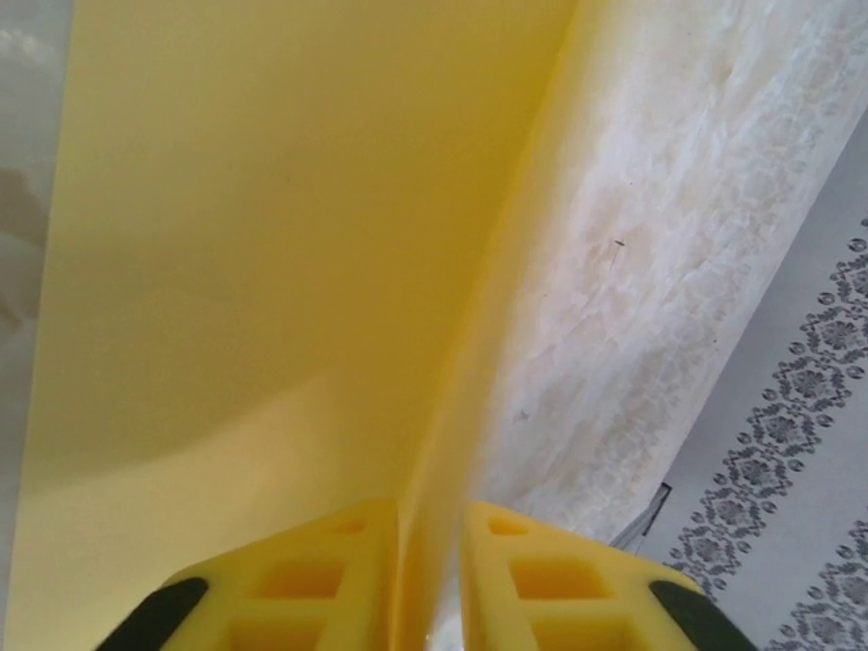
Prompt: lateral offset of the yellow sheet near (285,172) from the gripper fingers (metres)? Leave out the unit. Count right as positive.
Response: -0.024

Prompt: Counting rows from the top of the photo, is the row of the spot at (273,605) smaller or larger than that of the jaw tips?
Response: larger

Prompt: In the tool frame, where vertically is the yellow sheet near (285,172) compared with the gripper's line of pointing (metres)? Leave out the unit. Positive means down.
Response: -0.057

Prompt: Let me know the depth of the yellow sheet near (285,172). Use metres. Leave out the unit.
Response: 0.087

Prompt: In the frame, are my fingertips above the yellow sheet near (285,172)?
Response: no

